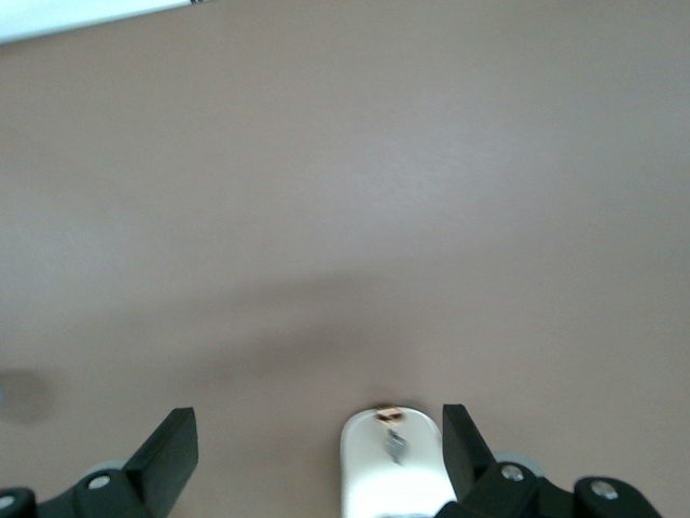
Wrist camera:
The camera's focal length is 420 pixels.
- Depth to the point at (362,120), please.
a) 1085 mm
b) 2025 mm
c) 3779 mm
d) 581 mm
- d
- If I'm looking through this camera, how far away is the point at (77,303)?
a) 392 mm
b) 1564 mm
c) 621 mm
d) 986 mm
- c
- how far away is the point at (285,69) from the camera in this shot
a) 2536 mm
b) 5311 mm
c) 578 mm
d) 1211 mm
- c
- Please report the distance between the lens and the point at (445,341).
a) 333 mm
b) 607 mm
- b
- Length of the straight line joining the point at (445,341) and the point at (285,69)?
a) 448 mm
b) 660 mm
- a
